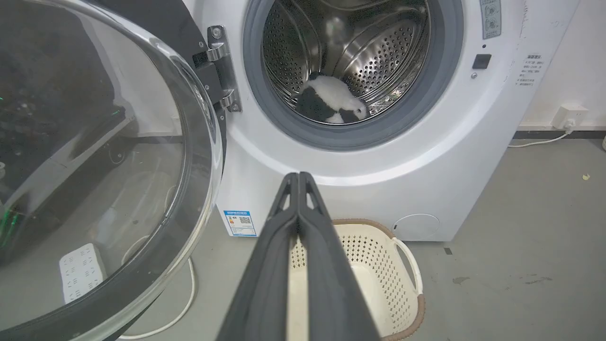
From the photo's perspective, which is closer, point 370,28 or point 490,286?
point 490,286

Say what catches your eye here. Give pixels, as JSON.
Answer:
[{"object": "door", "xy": [104, 157]}]

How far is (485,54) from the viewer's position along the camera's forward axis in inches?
13.28

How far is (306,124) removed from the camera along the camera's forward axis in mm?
477

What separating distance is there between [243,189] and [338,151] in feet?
0.768

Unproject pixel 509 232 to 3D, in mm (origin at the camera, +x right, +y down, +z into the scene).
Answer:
(605, 191, 641)

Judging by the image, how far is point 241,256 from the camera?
2.102ft

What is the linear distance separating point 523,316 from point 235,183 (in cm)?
70.9

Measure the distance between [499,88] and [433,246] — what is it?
447 mm

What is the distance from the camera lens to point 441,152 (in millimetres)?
434

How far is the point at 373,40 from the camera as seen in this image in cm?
65.0

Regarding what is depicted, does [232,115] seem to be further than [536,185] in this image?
No

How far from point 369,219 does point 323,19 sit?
0.569m

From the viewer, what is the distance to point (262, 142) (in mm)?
473

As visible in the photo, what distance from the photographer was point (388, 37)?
0.615 m

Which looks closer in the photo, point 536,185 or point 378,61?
point 378,61

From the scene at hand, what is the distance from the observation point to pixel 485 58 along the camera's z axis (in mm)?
341

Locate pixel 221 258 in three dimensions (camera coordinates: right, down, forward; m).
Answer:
(-0.222, 0.258, 0.643)
